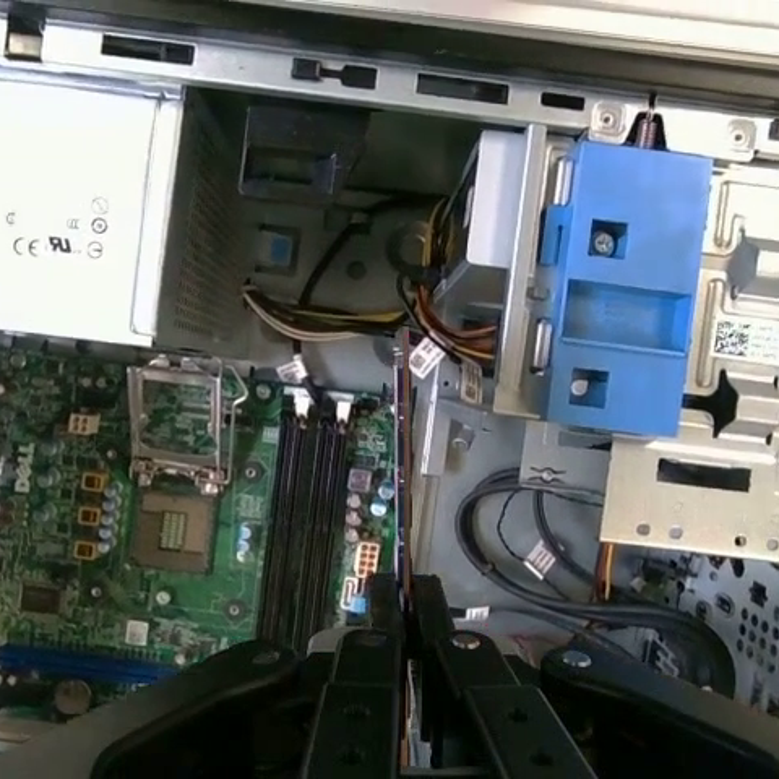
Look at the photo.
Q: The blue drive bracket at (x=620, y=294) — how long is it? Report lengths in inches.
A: 3.2 in
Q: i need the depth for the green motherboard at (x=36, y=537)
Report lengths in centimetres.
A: 34.3 cm
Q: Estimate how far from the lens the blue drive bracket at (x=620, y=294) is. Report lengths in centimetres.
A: 19.0 cm
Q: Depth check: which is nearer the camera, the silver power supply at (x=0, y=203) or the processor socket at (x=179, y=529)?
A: the silver power supply
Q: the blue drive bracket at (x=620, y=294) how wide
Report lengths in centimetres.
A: 4.2 cm
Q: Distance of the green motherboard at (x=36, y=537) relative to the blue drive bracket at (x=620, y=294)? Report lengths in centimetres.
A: 31.3 cm
